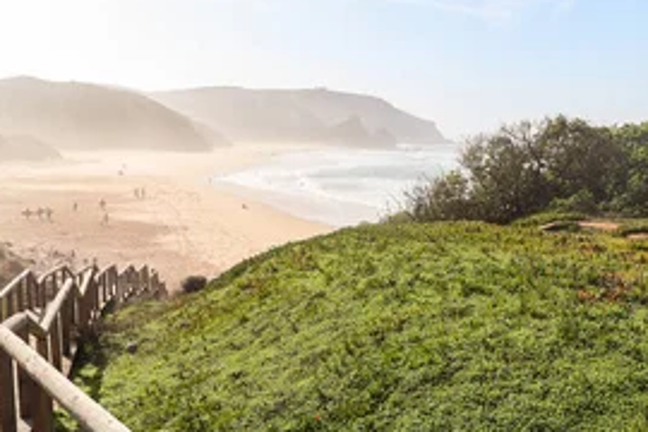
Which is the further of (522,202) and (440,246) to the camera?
(522,202)

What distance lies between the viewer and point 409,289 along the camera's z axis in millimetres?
9088

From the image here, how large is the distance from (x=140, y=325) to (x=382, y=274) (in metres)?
5.34

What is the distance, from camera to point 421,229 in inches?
572

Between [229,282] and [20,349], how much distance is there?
924 centimetres

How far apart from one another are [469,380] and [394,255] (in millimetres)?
4541

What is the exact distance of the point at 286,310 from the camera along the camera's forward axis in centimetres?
976

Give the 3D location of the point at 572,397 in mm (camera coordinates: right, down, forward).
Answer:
(2042, 1522, 6049)

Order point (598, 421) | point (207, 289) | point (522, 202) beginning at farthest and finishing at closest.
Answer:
point (522, 202) → point (207, 289) → point (598, 421)

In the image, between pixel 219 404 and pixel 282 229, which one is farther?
pixel 282 229

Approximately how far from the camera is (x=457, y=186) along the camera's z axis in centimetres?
2376

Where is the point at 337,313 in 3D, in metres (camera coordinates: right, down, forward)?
(0.15, 1.25, 9.02)

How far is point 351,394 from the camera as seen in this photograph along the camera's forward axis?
6727 millimetres

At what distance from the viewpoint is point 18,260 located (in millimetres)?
25792

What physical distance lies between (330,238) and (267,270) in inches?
81.4

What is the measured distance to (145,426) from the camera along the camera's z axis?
7087 mm

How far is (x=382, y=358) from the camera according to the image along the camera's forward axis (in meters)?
7.22

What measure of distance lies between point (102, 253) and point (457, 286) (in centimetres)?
2499

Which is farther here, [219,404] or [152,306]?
[152,306]

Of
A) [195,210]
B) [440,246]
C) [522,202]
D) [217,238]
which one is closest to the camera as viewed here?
[440,246]

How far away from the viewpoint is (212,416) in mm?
7053

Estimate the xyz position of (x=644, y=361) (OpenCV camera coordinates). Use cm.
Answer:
(278, 130, 650)

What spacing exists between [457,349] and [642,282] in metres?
2.82
